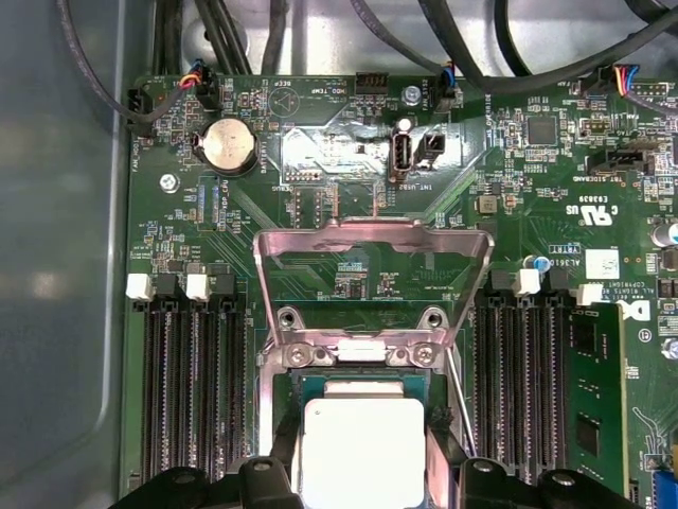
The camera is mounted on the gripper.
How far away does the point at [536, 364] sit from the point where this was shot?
The camera is 15.6 cm from the point at [536, 364].

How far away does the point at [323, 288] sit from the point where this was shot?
The camera is 16.2 cm from the point at [323, 288].

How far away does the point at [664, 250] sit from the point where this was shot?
The camera is 16.3 cm from the point at [664, 250].

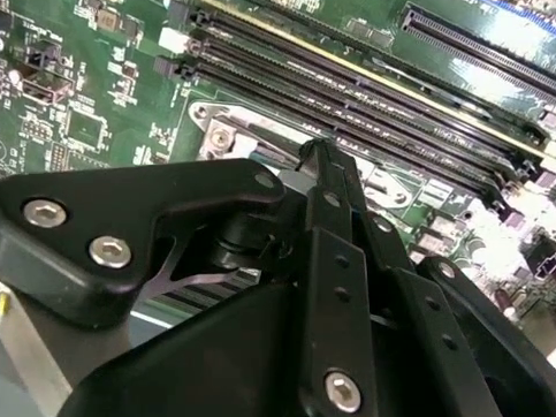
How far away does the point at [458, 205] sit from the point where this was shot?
The camera is 20.2 cm from the point at [458, 205].

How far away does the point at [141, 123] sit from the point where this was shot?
The camera is 20.0 cm from the point at [141, 123].

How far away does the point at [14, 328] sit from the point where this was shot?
The camera is 7.5 cm from the point at [14, 328].

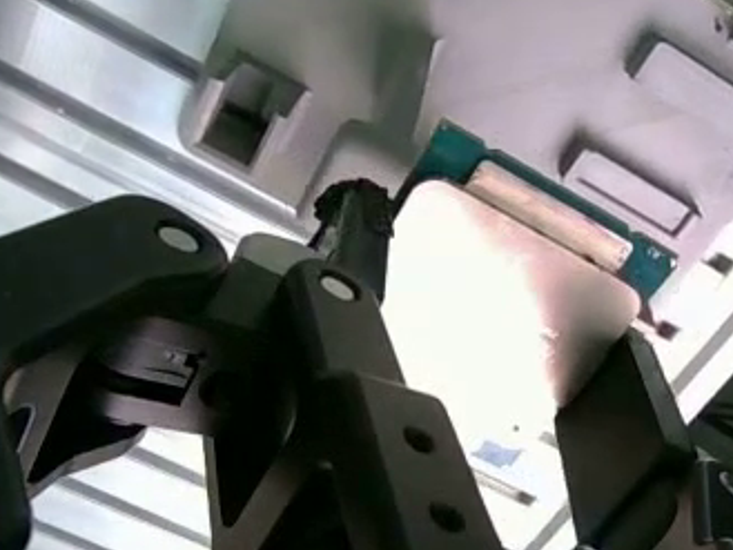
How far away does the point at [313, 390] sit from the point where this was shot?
The camera is 9.5 cm from the point at [313, 390].

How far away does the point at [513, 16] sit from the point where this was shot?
The camera is 33.8 cm from the point at [513, 16].

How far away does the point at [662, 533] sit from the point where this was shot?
The camera is 11.8 cm from the point at [662, 533].

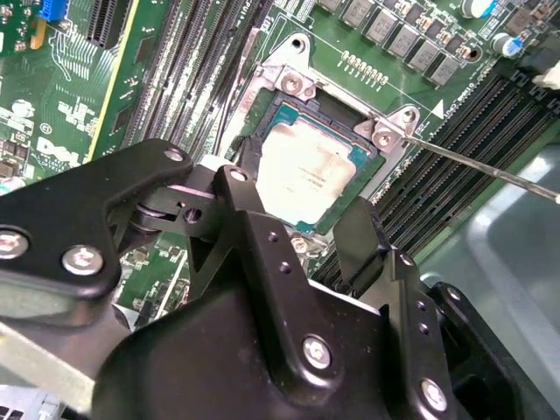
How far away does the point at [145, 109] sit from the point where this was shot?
The camera is 14.9 cm from the point at [145, 109].

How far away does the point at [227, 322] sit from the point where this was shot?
The camera is 6.7 cm from the point at [227, 322].

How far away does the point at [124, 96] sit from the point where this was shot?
The camera is 13.0 cm from the point at [124, 96].

